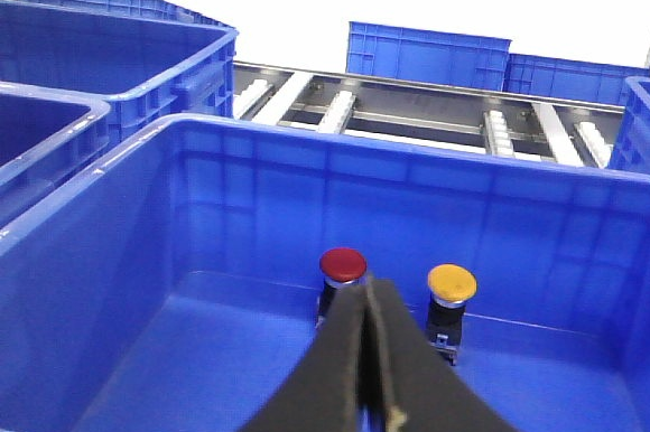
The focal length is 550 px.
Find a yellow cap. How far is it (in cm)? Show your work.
Pixel: (452, 282)
Endpoints: (428, 283), (476, 283)
Apparent size = 476 - 428 = 48 px
True size ≈ 3.7 cm
Depth = focal length × true size / apparent size = 550 × 3.7 / 48 = 42.4 cm
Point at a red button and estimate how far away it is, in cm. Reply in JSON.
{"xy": [342, 264], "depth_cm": 43.3}
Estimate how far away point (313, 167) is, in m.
0.457
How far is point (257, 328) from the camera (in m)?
0.463
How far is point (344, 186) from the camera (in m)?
0.460
